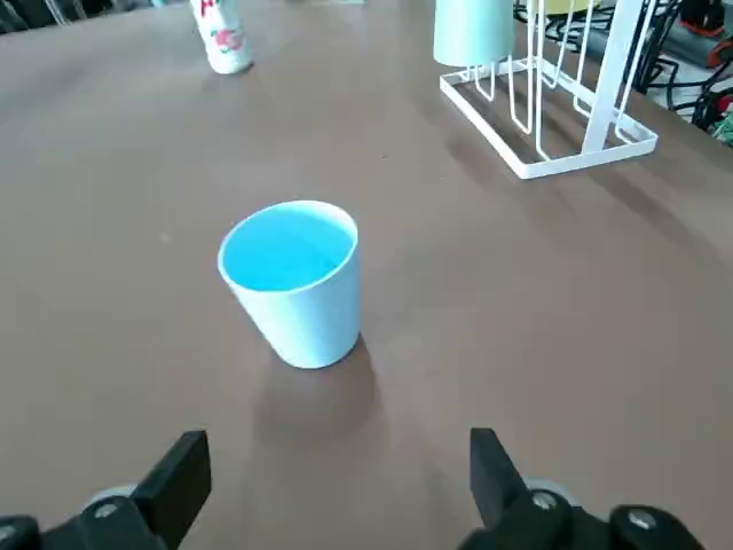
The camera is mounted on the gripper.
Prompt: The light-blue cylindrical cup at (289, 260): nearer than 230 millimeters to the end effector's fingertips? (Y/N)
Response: Y.

